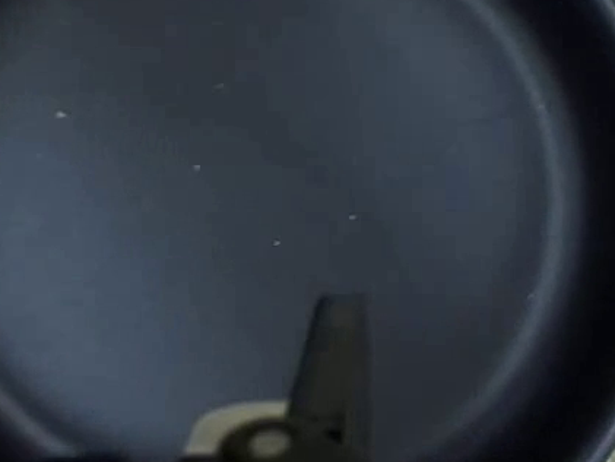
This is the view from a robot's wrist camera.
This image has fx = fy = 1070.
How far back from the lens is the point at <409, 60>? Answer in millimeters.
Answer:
385 mm
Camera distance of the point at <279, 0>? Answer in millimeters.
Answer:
376 mm
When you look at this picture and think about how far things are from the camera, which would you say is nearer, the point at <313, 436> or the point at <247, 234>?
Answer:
the point at <313, 436>
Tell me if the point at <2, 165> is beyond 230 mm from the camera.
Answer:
yes
